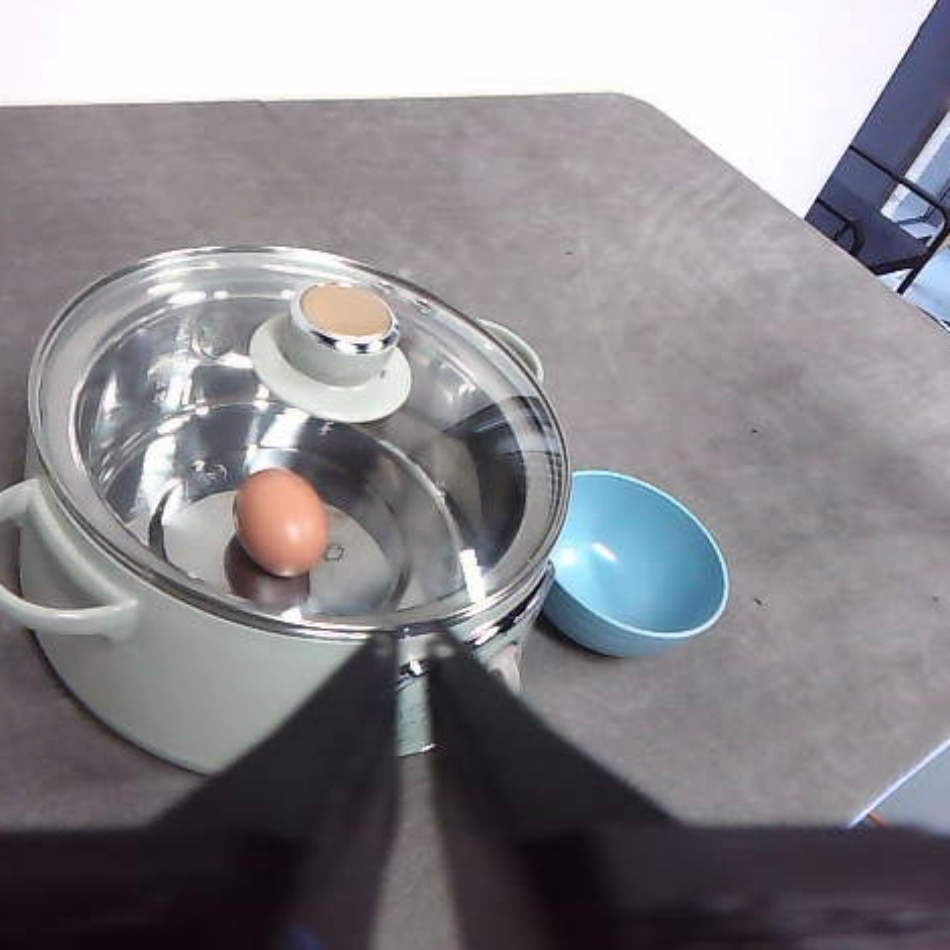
To bring the tool in line with the lid located at (152, 405), nudge it left.
Depth-wise, along the approach, the lid located at (152, 405) lies in front of the fingers by 315 mm.
Measured against the claw, the blue bowl located at (643, 585) lies right.
Looking through the camera, the egg located at (279, 514) is about 424 mm away.
To reach the egg located at (279, 514), the hand has to go left.
Along where the gripper points, the separation between its tips and the blue bowl located at (643, 585) is 378 mm.
